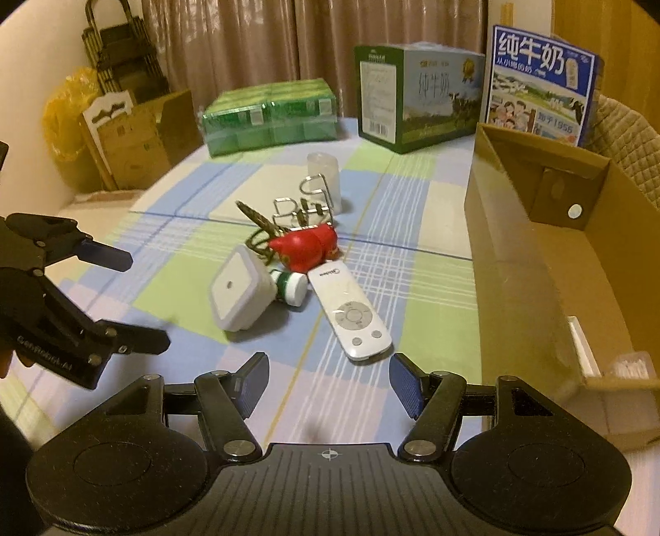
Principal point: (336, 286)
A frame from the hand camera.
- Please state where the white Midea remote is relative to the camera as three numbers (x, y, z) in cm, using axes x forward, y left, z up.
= (25.4, -2.7, -4.2)
